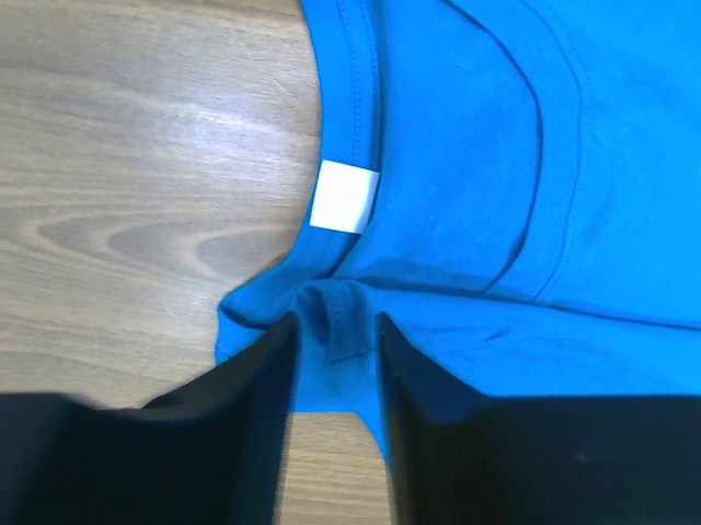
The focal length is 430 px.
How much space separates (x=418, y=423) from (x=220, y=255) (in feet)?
0.440

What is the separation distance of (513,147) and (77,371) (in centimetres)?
21.1

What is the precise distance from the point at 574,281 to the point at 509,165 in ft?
0.192

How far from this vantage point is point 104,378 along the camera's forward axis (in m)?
0.192

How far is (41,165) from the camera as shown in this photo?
0.166 meters

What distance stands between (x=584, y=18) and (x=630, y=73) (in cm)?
2.8

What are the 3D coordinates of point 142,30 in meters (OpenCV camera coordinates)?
(-0.077, -0.087, 0.155)

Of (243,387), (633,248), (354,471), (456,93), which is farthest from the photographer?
(354,471)

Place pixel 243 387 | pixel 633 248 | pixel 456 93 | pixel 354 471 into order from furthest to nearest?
pixel 354 471 → pixel 633 248 → pixel 456 93 → pixel 243 387

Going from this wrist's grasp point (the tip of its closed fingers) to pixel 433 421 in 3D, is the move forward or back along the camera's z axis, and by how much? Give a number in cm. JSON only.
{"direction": "back", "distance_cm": 9.3}

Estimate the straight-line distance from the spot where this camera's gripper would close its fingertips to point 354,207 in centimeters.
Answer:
4.8

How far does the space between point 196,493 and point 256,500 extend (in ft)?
0.118

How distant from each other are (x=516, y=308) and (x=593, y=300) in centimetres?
3.6

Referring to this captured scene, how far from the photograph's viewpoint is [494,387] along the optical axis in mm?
197

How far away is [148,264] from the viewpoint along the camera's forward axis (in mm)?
179

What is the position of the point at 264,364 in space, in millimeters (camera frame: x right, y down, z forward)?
(-21, 23, 100)

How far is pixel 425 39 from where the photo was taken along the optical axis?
0.510 feet

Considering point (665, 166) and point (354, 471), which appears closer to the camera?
point (665, 166)

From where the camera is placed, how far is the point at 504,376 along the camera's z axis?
0.195m

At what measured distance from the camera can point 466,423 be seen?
0.136 feet

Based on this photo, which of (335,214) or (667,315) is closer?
(335,214)

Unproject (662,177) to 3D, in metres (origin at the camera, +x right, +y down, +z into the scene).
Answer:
(0.127, -0.037, 0.174)

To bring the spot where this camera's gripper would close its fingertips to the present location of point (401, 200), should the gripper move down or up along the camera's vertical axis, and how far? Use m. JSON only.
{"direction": "up", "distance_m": 0.045}

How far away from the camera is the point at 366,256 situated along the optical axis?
0.569ft

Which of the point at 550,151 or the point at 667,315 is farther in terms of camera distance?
the point at 667,315

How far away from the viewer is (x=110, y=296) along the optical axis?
0.597 feet

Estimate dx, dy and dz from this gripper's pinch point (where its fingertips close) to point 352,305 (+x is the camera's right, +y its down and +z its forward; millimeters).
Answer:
(6, -4, 23)
